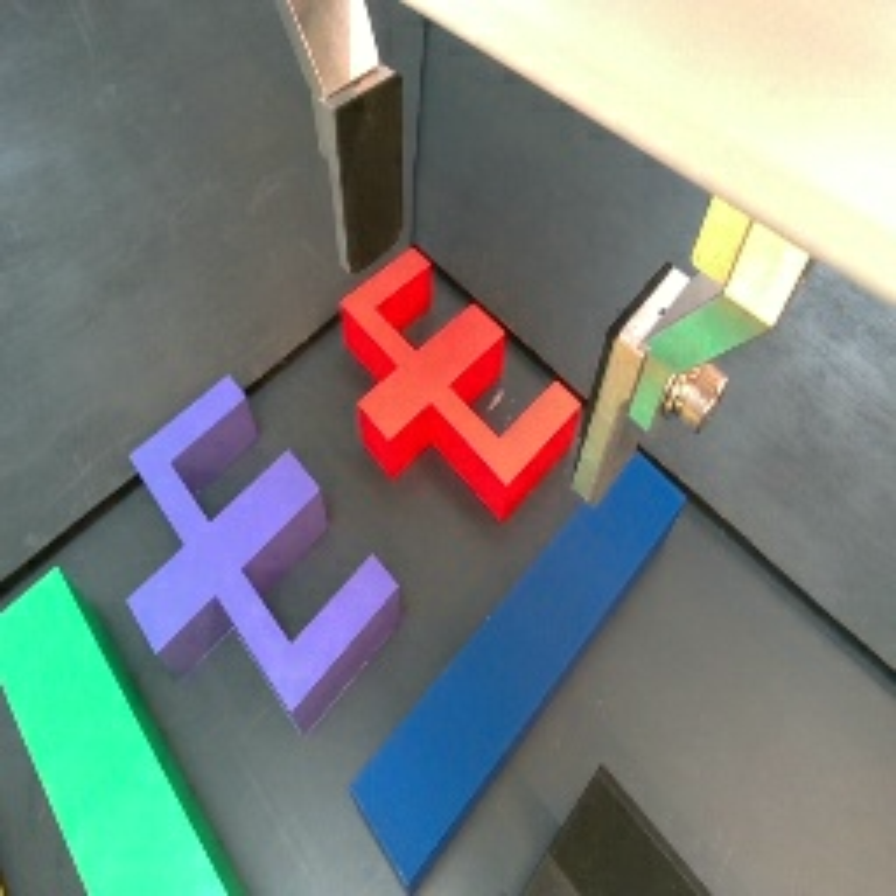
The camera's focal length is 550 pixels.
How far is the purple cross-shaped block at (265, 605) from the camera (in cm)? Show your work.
Actual span ≈ 15.7 cm
Edges: (140, 450), (338, 695)
Span in the image = sqrt((338 - 140)^2 + (695 - 450)^2) = 315 px
Distance = focal length * actual span / span in the image = 550 * 15.7 / 315 = 27.4 cm
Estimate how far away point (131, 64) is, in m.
0.320
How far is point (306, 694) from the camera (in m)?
0.251
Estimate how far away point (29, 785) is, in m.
0.260
